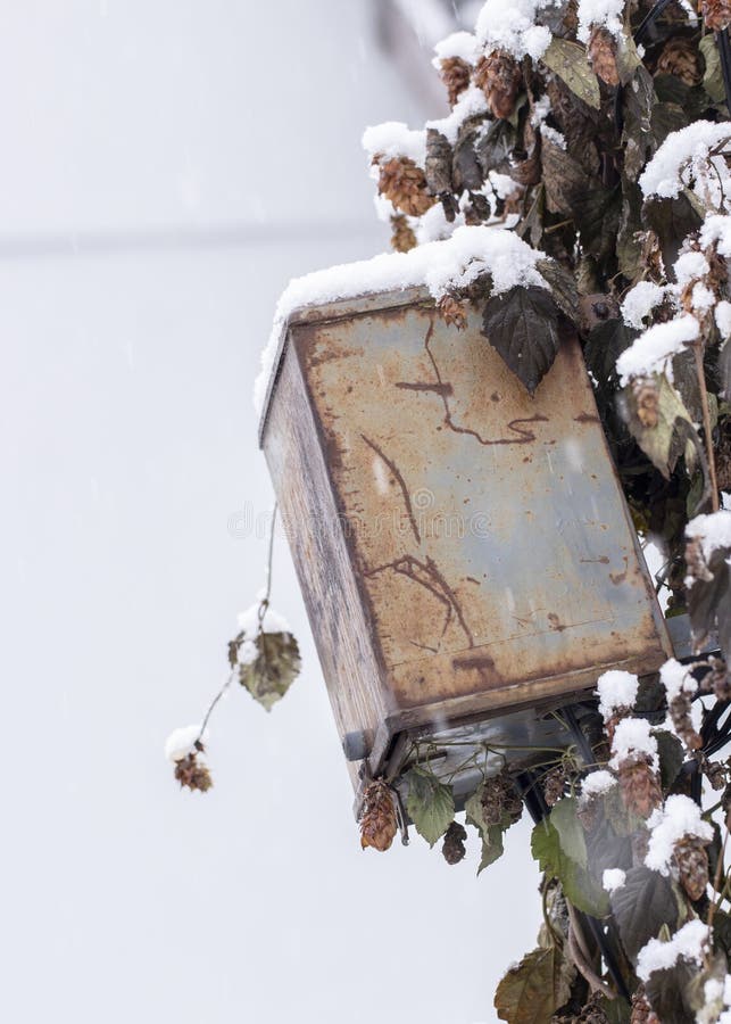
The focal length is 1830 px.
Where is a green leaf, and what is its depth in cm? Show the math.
Position in the image: (523, 331)
Endpoints: (514, 288), (534, 390)
Apparent span = √((534 − 514)² + (390 − 288)²) = 104 px
Real span ≈ 5.3 cm
Distance = focal length × real span ÷ apparent span = 1830 × 5.3 ÷ 104 = 93.3 cm
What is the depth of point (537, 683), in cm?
89.2
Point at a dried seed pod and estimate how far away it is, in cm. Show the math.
Position in the image: (378, 817)
Endpoints: (376, 849), (379, 779)
Apparent span = √((379 − 376)² + (849 − 779)²) = 70 px
Real span ≈ 3.6 cm
Distance = focal length × real span ÷ apparent span = 1830 × 3.6 ÷ 70 = 94.1 cm
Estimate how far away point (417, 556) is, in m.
0.910
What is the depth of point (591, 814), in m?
0.916
